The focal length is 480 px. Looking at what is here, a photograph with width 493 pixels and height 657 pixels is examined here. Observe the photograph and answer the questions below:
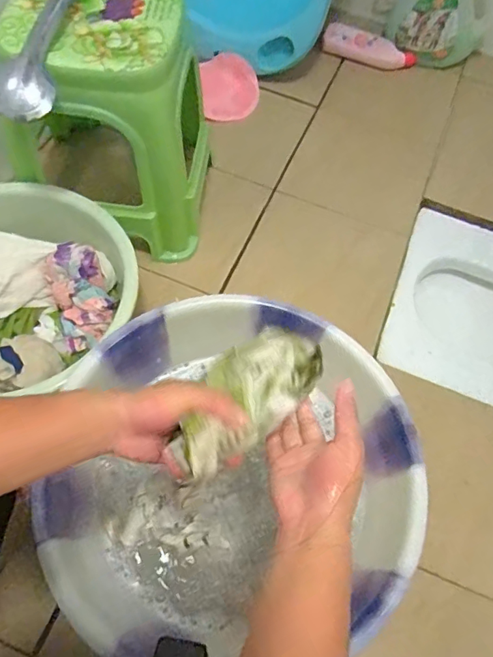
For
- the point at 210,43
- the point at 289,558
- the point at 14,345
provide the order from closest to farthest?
the point at 289,558
the point at 14,345
the point at 210,43

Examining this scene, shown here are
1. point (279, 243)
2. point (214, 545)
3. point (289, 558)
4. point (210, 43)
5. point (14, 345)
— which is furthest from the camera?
point (210, 43)

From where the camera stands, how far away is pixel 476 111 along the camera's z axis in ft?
3.866

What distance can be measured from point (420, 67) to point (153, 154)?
80.9cm

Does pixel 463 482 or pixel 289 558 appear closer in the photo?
pixel 289 558

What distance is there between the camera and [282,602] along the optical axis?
0.272 m

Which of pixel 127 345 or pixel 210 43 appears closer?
pixel 127 345

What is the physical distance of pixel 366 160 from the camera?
41.14 inches

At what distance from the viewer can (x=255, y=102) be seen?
1.100m

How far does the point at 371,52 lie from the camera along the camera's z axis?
1152mm

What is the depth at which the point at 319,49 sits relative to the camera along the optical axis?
1.185 m

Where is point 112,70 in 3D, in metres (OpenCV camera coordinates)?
(-0.173, -0.333, 0.614)

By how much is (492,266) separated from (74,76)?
0.818 metres

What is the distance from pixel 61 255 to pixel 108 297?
0.311 ft

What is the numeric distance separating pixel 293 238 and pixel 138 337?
1.480 ft

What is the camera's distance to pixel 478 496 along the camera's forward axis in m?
0.735

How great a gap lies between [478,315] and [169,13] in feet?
2.513

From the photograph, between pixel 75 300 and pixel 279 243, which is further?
pixel 279 243

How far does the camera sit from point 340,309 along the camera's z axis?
36.93 inches

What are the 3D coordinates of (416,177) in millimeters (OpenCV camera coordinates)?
(368, -327, 1032)

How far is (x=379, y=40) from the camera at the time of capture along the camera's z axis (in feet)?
3.774

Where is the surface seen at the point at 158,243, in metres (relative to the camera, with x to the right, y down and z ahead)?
(-0.162, -0.155, 0.868)

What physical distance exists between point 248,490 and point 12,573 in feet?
1.094
